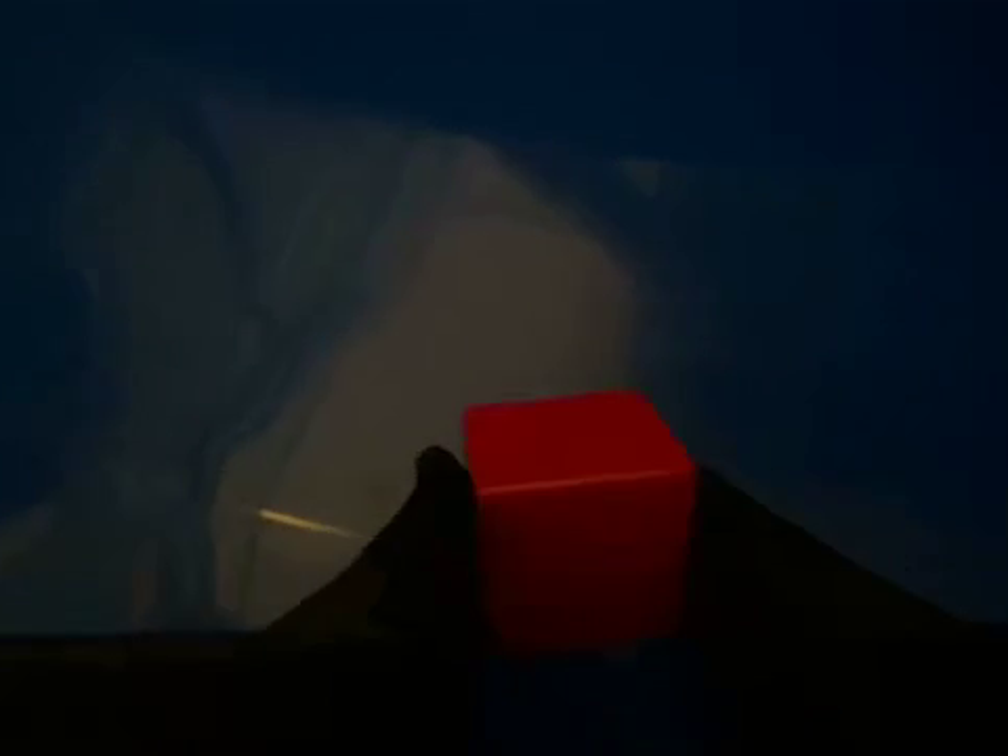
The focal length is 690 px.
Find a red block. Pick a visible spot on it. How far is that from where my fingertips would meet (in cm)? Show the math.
Where the fingertips would meet: at (573, 497), depth ≈ 10.9 cm
Red block: at (578, 458), depth ≈ 9.7 cm
Forward = object depth - fingertip depth = 9.7 - 10.9 = -1.2 cm
Right of the fingertips ≈ 0.0 cm
Down from the fingertips ≈ -0.7 cm
Straight-line distance = √(forward² + right² + down²) = √((-1.2)² + 0.0² + (-0.7)²) = 1.4 cm
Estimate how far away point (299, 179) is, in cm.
16.2
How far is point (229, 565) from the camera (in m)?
0.132
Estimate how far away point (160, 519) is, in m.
0.133
